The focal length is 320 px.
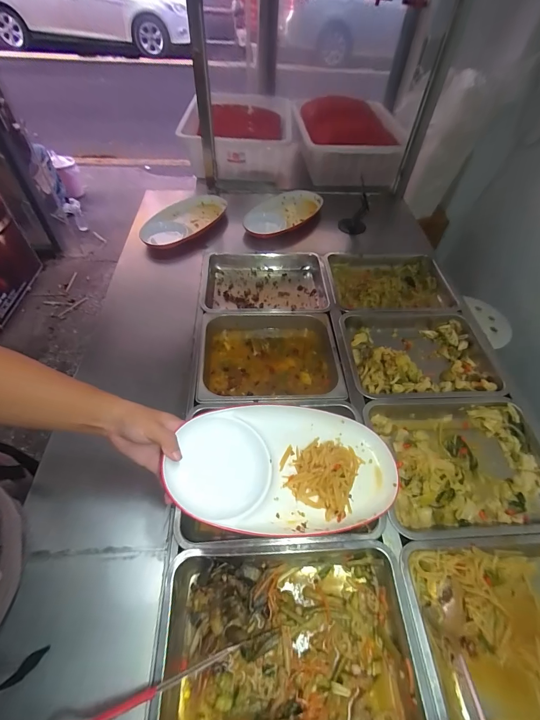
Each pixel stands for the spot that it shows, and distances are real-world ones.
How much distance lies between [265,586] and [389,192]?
4.297ft

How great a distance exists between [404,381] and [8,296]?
2037 mm

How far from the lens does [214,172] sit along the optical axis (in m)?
1.20

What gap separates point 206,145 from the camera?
1.13 m

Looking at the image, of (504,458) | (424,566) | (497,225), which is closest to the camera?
(424,566)

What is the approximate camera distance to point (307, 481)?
17.96 inches

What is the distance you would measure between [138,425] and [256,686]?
393 millimetres

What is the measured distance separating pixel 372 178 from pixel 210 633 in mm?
1432

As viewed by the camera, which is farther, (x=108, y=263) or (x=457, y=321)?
(x=108, y=263)

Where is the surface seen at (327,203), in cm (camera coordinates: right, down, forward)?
(20.3, -55.7, 115.3)

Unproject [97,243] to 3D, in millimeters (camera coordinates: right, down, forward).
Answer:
(-1273, -860, 2397)

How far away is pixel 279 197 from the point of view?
119.2cm

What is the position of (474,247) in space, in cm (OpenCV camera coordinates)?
(103.0, -56.9, 163.9)

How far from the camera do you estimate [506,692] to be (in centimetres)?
45.4

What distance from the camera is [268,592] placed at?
0.50 meters

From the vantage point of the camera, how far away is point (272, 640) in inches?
18.55

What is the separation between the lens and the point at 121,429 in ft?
1.38

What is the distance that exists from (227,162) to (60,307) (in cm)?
133.6

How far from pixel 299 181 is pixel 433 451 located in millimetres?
1163

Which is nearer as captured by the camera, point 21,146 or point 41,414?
point 41,414

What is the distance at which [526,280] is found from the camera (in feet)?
5.20

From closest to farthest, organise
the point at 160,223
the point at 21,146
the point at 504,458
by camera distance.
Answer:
the point at 504,458 < the point at 160,223 < the point at 21,146

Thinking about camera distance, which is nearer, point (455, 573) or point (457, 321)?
point (455, 573)
